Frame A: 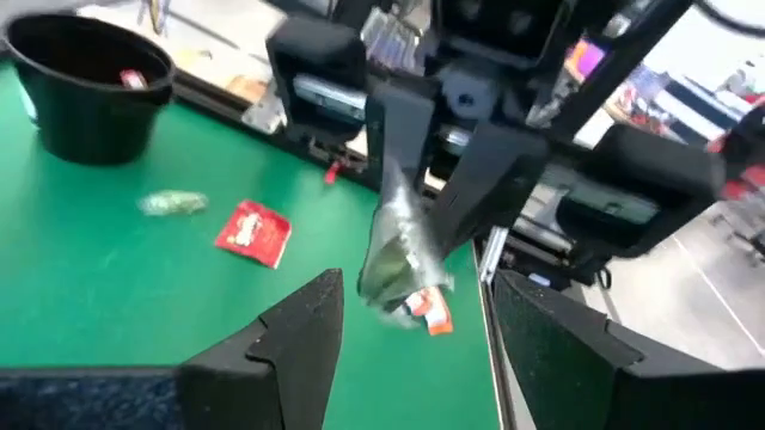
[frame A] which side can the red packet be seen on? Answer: left
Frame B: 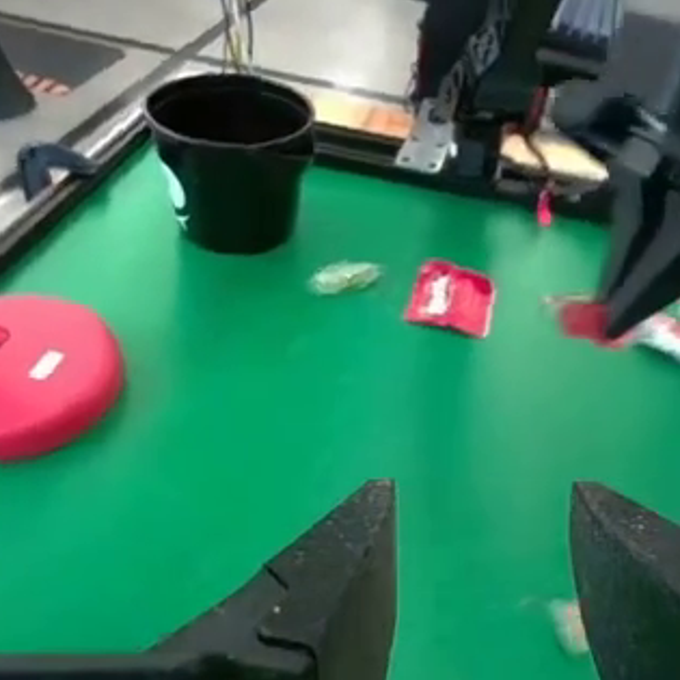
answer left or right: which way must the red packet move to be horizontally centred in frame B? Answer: left
